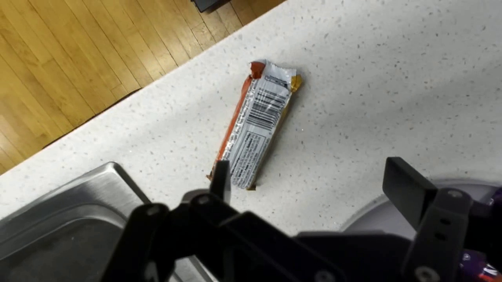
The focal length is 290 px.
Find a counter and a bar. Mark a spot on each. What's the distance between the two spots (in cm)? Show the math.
Counter: pixel (341, 129), depth ≈ 26.6 cm
Bar: pixel (257, 129), depth ≈ 24.2 cm
Offset across the image ≈ 7.9 cm
Depth offset = 26.6 - 24.2 = 2.4 cm
Straight-line distance = √(offset across the image² + depth offset²) = √(7.9² + 2.4²) = 8.3 cm
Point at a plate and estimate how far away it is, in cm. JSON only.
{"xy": [380, 221], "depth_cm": 29.0}
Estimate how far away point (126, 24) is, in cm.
107.2
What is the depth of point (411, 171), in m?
0.137
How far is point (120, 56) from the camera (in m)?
1.112
